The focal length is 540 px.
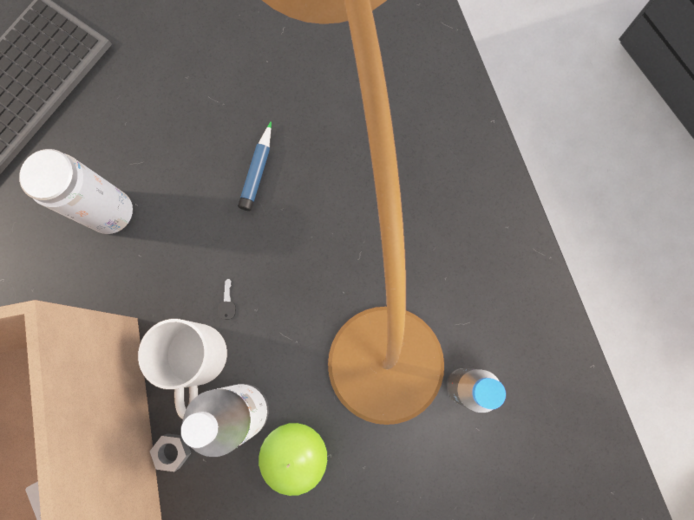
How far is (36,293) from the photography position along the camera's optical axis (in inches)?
27.70

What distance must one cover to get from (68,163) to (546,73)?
131.5 cm

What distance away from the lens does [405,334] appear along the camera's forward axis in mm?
662

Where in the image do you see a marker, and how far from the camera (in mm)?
(255, 172), 706 mm

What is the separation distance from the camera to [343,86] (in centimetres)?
74.3

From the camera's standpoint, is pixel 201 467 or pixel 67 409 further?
pixel 201 467

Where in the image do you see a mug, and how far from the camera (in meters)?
(181, 357), 0.679 meters

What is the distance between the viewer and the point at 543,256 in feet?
2.272

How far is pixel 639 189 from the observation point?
1.421 meters

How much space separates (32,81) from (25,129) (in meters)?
0.070

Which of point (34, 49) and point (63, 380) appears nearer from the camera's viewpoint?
point (63, 380)

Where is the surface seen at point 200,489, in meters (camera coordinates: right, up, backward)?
(-0.177, -0.278, -0.654)

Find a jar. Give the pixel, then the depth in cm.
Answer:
(75,191), 58.3 cm

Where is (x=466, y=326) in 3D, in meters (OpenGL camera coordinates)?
(0.150, -0.084, -0.679)

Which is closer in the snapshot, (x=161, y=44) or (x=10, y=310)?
(x=10, y=310)

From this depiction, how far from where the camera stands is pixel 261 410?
2.035 ft

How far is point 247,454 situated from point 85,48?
0.589 m

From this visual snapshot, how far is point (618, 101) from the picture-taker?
146.7 cm

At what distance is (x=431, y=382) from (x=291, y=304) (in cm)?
19.9

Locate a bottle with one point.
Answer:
[475, 389]

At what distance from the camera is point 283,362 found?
2.224 feet
